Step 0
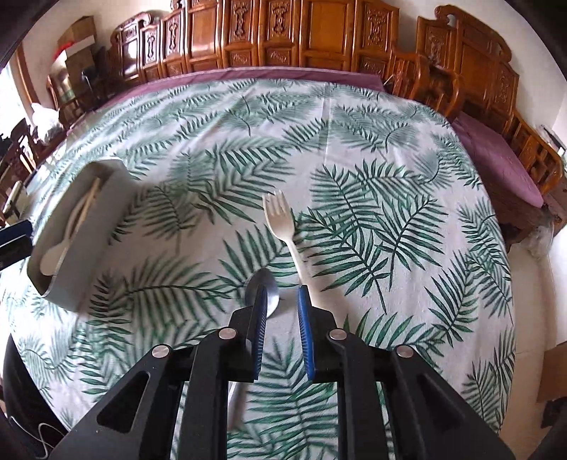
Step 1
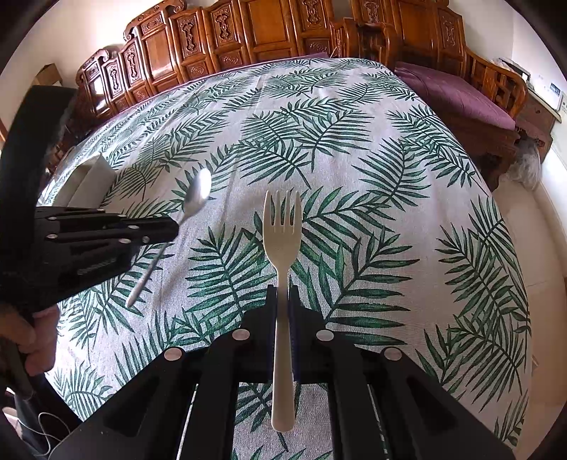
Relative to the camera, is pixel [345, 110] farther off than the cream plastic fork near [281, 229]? yes
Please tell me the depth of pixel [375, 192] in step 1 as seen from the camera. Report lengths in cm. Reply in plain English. Its depth is about 18.2 cm.
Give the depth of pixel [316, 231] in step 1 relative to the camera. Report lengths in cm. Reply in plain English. About 17.2 cm.
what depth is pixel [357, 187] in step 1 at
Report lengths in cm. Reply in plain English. 18.8 cm or so.
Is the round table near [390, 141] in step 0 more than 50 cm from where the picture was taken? no
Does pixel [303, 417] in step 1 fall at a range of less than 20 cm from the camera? yes
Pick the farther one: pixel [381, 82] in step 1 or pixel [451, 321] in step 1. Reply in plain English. Probably pixel [381, 82] in step 1.
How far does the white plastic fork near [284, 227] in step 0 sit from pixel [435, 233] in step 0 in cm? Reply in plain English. roughly 17.7 cm
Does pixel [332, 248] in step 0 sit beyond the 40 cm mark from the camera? no
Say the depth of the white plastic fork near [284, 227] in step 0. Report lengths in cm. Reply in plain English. That's 21.5 cm.
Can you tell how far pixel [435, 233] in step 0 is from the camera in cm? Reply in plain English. It's about 21.0 cm away.
